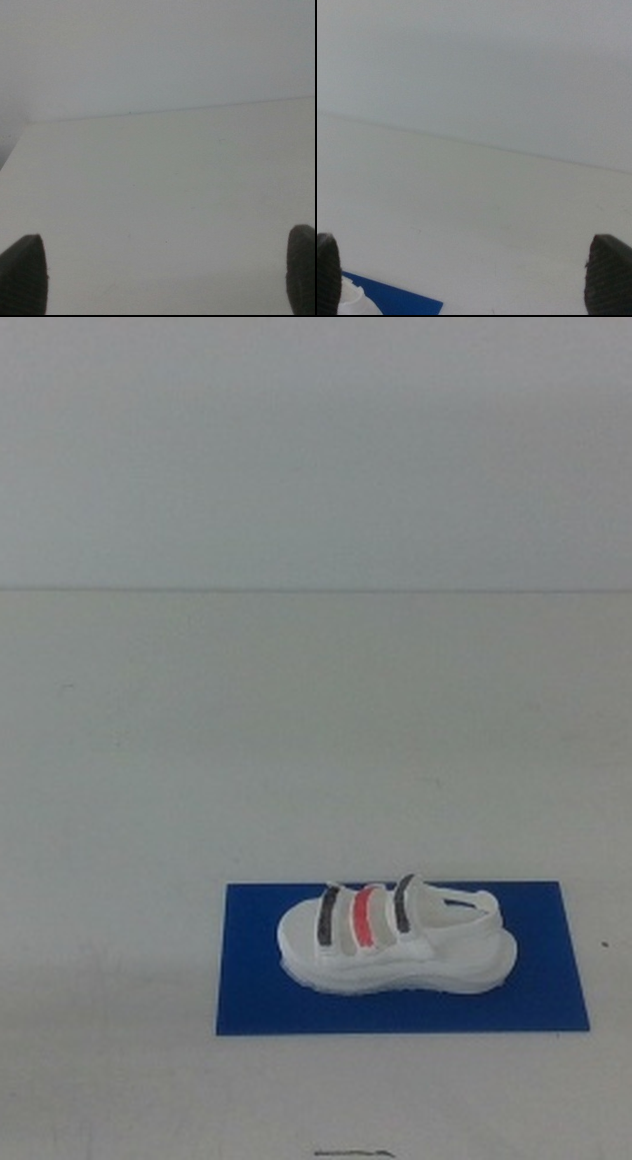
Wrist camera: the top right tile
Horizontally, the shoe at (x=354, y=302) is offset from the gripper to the left.
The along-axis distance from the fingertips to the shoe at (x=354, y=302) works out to twenty centimetres.
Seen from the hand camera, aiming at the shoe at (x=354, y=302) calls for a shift down.
